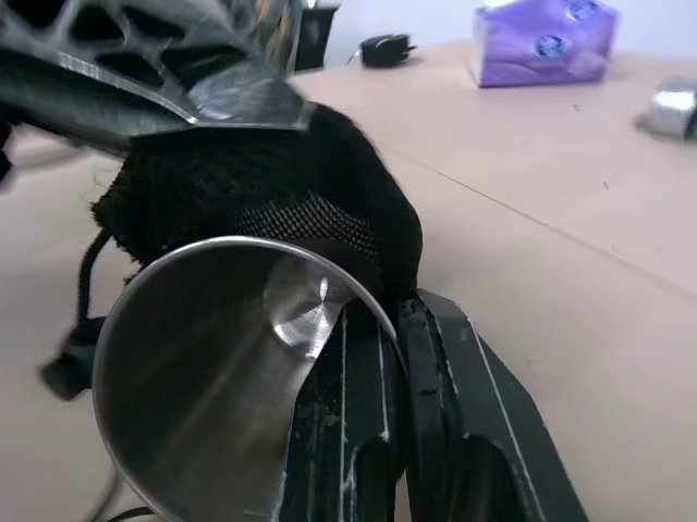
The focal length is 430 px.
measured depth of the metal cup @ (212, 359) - 109 millimetres
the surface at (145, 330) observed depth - 80 millimetres
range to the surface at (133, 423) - 79 millimetres
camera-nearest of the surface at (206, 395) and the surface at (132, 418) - The surface at (132, 418)
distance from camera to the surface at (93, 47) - 69 millimetres
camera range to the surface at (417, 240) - 83 millimetres
